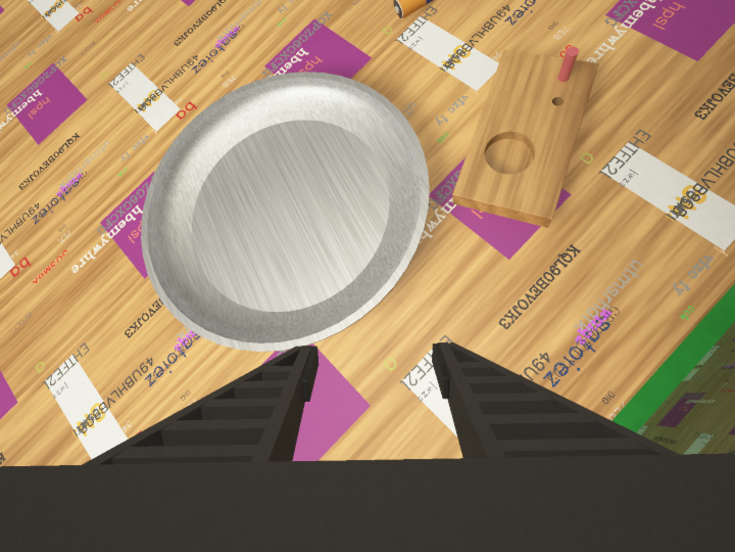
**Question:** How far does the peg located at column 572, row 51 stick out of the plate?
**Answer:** about 0.02 m

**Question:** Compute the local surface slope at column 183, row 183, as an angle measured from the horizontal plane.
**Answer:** about 26°

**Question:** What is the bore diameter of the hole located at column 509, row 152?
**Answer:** about 0.03 m

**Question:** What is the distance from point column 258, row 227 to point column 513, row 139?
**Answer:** about 0.17 m

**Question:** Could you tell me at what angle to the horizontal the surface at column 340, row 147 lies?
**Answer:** about 0°

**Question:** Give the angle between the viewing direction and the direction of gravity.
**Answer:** about 20°

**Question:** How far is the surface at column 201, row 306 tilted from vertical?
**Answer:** about 62°

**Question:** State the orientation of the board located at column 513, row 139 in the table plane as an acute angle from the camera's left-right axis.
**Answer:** about 69°

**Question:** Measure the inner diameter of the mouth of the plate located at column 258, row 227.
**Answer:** about 0.18 m

